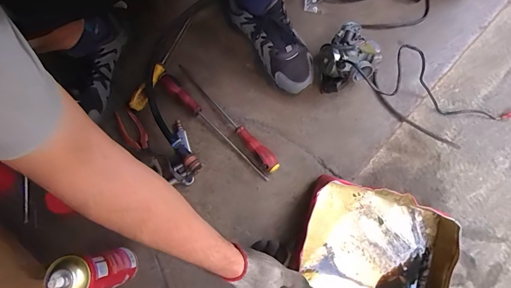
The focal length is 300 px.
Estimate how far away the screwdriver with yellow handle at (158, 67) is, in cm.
67.8
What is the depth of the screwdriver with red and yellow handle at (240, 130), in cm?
62.6
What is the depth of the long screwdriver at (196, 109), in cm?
62.1
